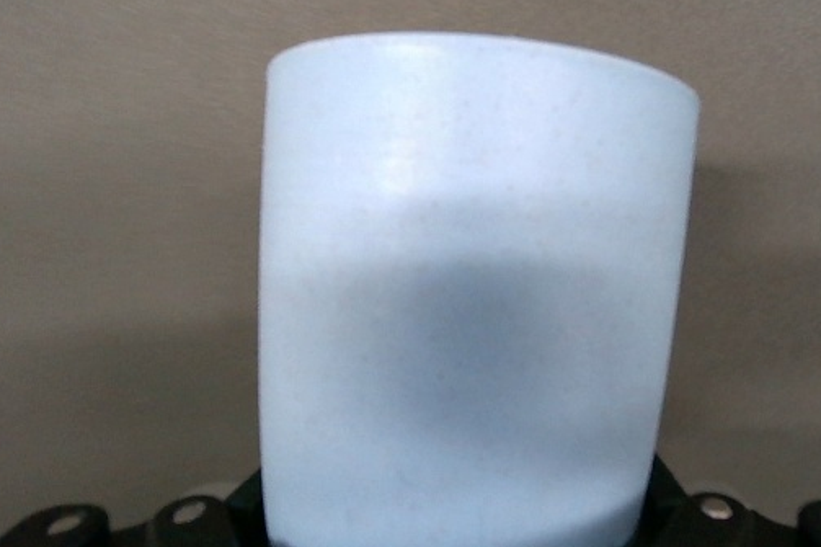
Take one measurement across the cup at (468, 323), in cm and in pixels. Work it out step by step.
True size ≈ 6.9 cm
Edges: (260, 318), (671, 329)
Size in pixels = √((671 − 260)² + (329 − 318)²) = 411 px
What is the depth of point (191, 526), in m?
0.104
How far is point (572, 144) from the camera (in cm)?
8.7
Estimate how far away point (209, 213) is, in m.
0.190
